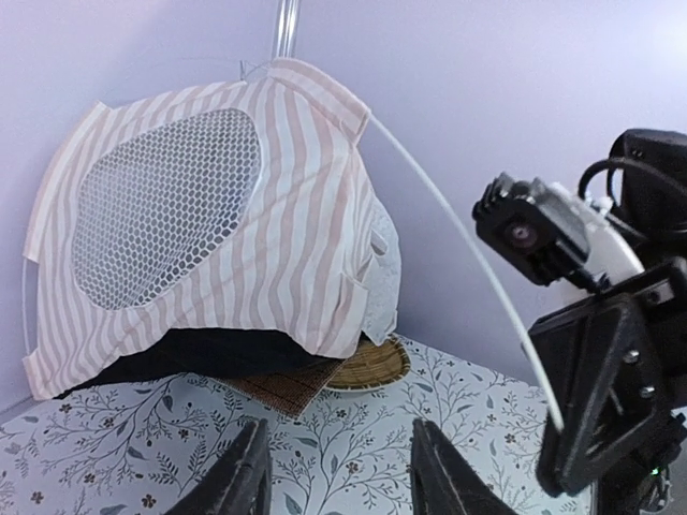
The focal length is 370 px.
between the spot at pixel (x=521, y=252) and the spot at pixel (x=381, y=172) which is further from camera the spot at pixel (x=381, y=172)
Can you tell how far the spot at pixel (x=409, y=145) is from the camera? about 60.1 centimetres
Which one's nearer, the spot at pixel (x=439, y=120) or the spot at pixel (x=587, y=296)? the spot at pixel (x=587, y=296)
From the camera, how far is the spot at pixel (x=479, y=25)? about 47.8 centimetres
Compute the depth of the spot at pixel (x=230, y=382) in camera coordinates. about 45.7 centimetres
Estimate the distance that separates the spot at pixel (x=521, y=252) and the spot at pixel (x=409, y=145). about 48.6 centimetres
